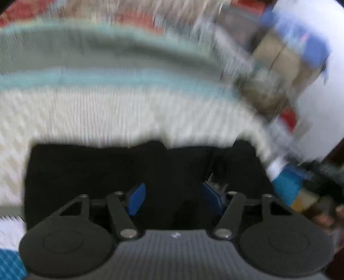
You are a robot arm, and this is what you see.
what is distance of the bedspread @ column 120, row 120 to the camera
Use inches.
11.2 in.

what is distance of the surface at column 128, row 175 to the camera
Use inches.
7.9 in.

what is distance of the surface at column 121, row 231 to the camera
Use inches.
2.4 in.

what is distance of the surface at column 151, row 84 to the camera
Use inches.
16.3 in.

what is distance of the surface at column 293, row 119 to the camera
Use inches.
20.5 in.

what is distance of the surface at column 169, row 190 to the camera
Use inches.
8.1 in.

